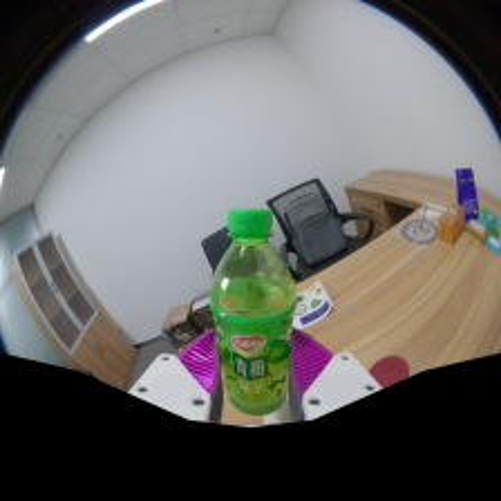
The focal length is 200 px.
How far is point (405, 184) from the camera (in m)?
0.806
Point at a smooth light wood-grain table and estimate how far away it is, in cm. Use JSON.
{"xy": [403, 280], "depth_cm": 38.5}
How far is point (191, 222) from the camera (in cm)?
157.5
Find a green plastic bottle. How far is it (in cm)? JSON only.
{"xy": [253, 318], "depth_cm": 9.0}
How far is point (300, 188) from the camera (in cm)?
126.7
